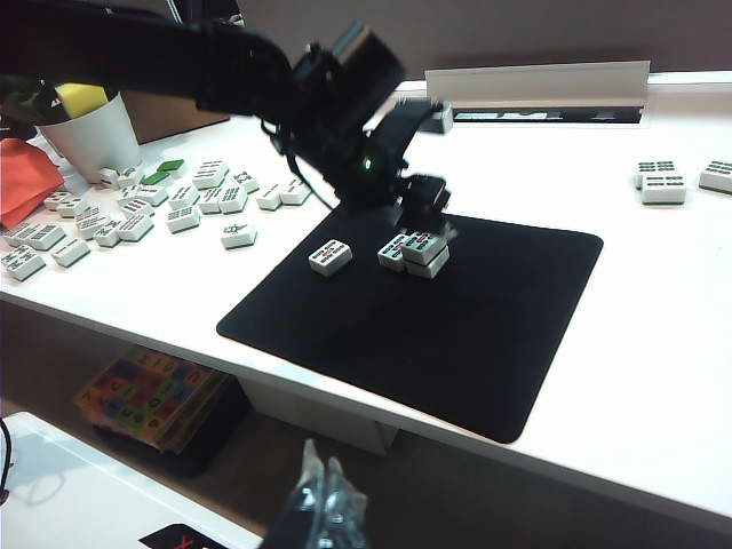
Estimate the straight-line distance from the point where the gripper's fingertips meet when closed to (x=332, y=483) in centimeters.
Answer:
1.0

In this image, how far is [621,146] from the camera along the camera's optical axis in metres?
0.723

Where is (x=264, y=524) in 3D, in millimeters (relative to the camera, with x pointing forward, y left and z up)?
(1180, 244, -568)

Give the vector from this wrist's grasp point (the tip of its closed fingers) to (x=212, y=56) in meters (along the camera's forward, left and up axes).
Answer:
(0.273, 0.104, 0.190)

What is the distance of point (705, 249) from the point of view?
539 millimetres

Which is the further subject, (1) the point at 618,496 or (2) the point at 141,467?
(2) the point at 141,467

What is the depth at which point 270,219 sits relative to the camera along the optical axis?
2.548 feet

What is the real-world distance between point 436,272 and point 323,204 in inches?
10.07

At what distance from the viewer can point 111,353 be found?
1.739 metres

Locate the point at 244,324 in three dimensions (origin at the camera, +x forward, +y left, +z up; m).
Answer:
(0.600, 0.148, -0.059)

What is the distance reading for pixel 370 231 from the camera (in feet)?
2.272

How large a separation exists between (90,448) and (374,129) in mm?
421

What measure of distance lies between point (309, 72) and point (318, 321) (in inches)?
10.64

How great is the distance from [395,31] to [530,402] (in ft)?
2.551

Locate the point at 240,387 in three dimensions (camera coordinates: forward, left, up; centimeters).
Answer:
(141.0, 35.7, -31.0)

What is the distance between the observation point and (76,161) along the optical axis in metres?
1.001

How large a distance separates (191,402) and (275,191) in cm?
71.8

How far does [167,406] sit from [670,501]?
117.4 centimetres

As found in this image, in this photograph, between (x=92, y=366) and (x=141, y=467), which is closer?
(x=141, y=467)

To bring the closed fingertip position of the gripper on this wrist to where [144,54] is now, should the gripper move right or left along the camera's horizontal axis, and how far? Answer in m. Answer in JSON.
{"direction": "left", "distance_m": 0.146}

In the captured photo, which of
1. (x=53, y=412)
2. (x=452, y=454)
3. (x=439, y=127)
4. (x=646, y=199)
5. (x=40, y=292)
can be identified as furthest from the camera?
(x=53, y=412)

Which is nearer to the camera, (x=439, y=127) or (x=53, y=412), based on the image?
(x=439, y=127)

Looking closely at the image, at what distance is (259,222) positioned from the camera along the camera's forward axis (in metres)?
0.777

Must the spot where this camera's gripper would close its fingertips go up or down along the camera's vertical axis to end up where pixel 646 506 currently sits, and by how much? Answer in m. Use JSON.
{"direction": "down", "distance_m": 0.132}

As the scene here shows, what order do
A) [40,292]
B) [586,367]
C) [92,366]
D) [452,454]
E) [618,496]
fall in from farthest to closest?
[92,366] → [452,454] → [40,292] → [586,367] → [618,496]

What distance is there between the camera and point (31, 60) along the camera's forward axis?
0.335 metres

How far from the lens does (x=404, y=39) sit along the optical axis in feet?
3.203
